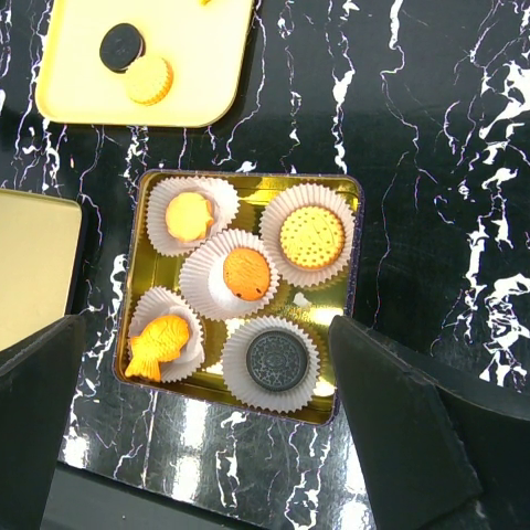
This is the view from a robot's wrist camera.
- I'm aiming for the gold square tin at 4,275: left or right from here?
- Left
- How far does the tray at 201,39 sit from the gripper fingertips?
- 33.8 cm
- Question for the scene: gripper goes 30 cm ahead in its facing direction — is the gold square tin at 4,275 still beyond it? Write 1 for yes and 0 for no.
- 0
